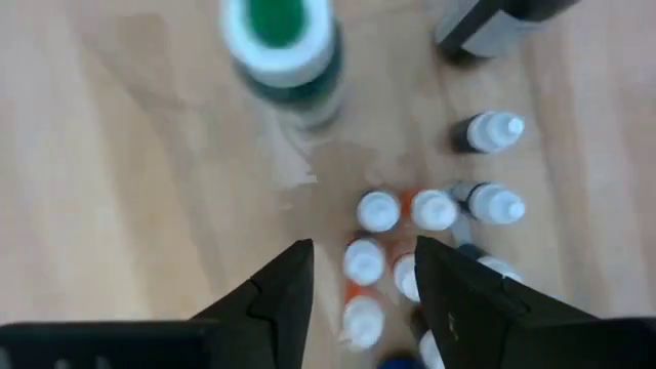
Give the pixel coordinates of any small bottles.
(379, 209)
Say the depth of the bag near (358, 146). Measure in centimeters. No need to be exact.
No bag visible.
